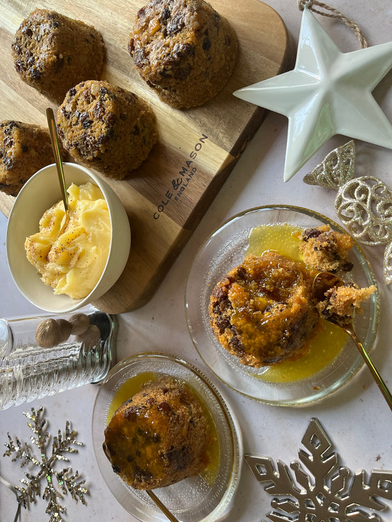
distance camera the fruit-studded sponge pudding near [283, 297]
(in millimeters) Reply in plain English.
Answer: It's about 482 mm away.
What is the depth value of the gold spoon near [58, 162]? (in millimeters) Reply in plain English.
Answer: Maybe 515 mm.
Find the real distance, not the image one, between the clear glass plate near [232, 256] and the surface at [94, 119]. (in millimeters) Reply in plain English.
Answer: About 141 mm.
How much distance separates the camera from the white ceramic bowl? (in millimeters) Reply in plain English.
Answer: Looks like 542 mm.
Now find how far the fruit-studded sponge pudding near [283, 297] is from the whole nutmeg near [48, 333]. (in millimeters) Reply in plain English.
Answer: My estimate is 177 mm.
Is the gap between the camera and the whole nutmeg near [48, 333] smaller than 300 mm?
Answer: Nope.
